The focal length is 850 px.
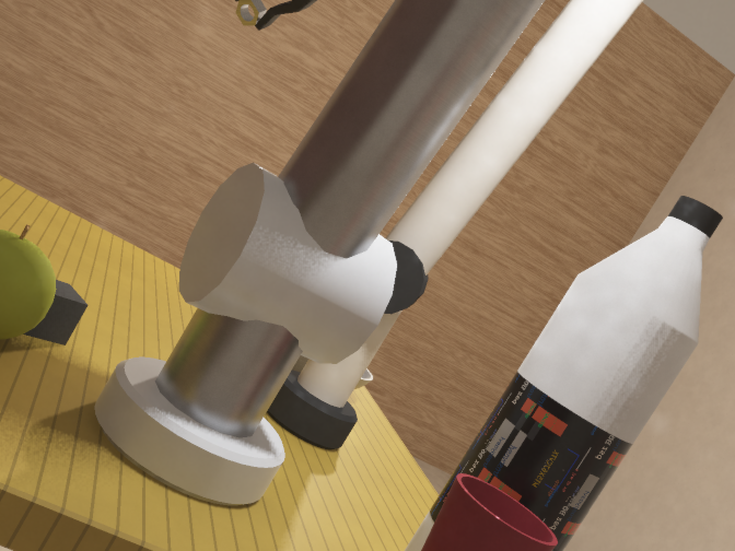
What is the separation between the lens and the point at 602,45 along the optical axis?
708 mm

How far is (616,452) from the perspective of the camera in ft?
1.803

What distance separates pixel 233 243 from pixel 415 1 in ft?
0.560

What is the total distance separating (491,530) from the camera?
1.547 feet

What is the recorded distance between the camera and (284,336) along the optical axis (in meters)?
0.517

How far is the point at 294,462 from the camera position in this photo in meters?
0.657

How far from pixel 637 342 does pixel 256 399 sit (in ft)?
0.782

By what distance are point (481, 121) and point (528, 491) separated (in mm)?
318

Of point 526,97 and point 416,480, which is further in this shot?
point 416,480

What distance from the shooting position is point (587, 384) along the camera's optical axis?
53.8cm

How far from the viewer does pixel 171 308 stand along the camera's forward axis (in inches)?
34.73

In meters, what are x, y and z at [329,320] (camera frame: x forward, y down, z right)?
(0.515, 0.027, -0.023)

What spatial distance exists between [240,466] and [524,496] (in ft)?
0.596

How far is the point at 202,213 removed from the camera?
1.818 feet

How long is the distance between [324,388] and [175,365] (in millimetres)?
225

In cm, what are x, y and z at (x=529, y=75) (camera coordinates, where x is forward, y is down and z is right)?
(70.6, -16.4, 13.3)

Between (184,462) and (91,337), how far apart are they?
21.1 centimetres

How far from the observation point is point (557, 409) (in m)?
0.543

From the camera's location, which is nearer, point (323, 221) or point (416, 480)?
point (323, 221)

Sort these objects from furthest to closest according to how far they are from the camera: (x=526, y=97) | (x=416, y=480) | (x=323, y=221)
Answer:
(x=416, y=480)
(x=526, y=97)
(x=323, y=221)

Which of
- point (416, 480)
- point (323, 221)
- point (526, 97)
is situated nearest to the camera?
point (323, 221)

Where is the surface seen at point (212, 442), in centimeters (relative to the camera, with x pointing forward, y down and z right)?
(49.8, 9.8, -9.1)
